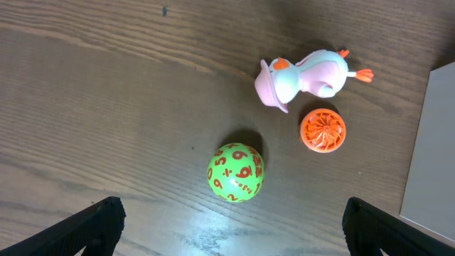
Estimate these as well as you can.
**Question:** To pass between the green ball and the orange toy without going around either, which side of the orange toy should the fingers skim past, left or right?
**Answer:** left

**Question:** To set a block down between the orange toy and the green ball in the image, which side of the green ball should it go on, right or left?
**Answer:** right

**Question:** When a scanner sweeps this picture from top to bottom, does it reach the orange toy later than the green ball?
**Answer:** no

